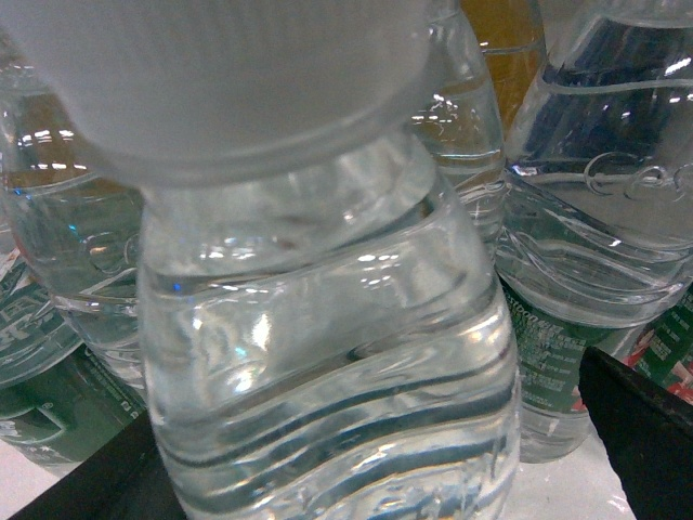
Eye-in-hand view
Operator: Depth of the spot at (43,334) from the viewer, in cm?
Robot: 12.7cm
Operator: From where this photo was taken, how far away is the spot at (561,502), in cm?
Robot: 19.4cm
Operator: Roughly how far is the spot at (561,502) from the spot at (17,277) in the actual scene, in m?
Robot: 0.227m
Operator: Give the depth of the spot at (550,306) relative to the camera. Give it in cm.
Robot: 12.7cm
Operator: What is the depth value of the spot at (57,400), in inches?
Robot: 5.5in
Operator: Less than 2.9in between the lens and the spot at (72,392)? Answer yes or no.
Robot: no
